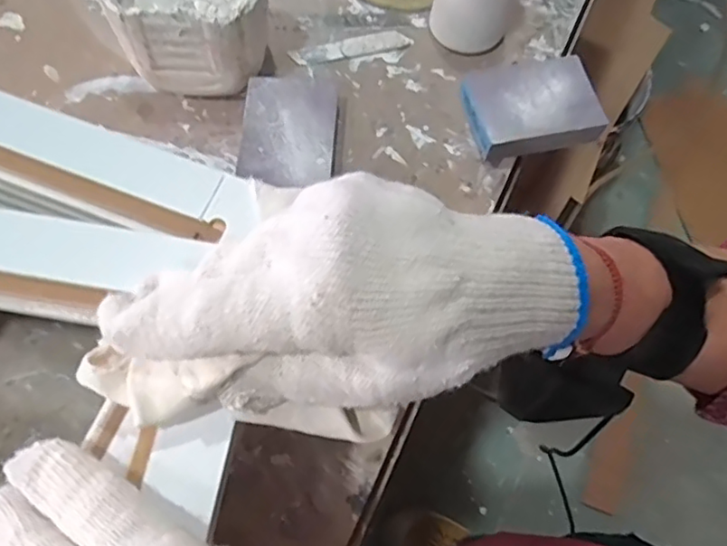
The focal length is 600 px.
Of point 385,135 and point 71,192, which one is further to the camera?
point 385,135

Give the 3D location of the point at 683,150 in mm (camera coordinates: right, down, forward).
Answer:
(795, -305, 1492)

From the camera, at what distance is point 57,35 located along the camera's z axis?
1.675 feet

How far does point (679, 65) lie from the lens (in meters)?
1.496

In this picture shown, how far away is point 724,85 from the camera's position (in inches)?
59.53

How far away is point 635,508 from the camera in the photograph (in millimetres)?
1095

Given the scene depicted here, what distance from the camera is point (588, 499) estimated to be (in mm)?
1118

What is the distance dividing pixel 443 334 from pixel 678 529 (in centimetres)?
113.5

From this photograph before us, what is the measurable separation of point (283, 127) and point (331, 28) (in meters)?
0.127

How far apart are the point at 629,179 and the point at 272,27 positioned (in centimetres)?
109.8

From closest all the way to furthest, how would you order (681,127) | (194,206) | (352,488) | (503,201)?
1. (194,206)
2. (352,488)
3. (503,201)
4. (681,127)

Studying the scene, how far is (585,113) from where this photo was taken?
0.465 m

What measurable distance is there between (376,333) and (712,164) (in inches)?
62.69

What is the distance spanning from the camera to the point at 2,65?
49.3 centimetres

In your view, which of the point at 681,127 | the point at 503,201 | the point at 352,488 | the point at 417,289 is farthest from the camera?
the point at 681,127

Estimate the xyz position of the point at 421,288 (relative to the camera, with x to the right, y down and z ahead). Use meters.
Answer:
(0.018, 0.005, 0.187)

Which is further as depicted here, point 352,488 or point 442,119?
point 442,119

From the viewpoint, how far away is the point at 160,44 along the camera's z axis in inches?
17.16

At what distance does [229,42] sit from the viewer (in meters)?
0.434

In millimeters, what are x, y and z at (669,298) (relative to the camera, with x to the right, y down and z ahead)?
(123, 10, 241)

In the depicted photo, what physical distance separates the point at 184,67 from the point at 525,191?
1.987ft

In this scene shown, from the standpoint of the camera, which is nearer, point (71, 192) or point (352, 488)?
point (71, 192)

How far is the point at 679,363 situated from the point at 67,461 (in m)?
0.247
